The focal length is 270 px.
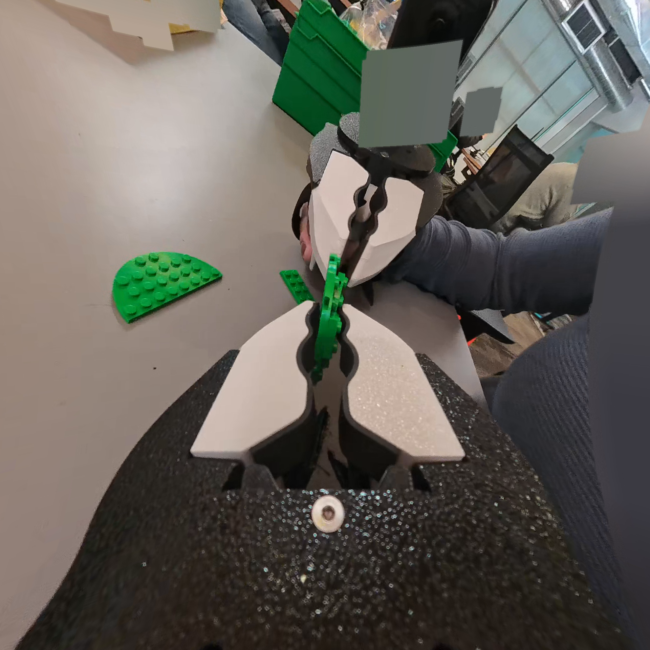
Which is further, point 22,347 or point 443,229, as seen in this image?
point 443,229

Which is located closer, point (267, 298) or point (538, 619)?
point (538, 619)

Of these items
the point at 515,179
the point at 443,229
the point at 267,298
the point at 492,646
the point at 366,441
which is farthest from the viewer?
the point at 515,179

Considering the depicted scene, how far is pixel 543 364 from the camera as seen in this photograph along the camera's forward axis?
0.269 metres

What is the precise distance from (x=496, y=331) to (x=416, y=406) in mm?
519

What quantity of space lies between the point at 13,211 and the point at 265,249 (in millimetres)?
139

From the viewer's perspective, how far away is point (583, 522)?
0.196m

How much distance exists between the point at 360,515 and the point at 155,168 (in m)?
0.255

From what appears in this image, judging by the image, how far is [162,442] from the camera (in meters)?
0.065

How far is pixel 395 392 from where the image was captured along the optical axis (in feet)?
0.260

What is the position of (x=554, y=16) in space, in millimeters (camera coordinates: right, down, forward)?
(3573, -4809, 4255)

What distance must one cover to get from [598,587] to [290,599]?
0.262 metres

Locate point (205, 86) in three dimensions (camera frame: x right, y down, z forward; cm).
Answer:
(-14.3, -28.6, 32.7)

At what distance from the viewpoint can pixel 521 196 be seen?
75.41 inches

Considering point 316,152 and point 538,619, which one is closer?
point 538,619

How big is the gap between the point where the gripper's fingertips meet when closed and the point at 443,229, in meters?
0.222

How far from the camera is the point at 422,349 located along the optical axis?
11.04 inches

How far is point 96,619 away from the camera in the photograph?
3.8 centimetres

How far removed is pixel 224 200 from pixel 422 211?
0.161m

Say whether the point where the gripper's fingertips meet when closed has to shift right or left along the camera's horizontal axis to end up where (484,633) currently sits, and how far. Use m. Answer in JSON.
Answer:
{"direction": "right", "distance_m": 0.022}

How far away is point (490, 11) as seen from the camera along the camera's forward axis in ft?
0.437

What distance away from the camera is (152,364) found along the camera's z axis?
131mm

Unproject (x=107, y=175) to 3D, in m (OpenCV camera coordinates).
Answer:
(-0.140, -0.096, 0.175)

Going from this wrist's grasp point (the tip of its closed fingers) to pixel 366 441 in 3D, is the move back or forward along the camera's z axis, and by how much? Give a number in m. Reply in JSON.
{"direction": "back", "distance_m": 0.076}

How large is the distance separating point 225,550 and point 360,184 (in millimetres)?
172

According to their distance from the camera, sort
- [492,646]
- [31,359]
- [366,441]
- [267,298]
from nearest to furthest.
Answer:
[492,646] → [366,441] → [31,359] → [267,298]

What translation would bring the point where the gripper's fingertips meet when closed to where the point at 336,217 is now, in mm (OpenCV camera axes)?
(5, -47, -2)
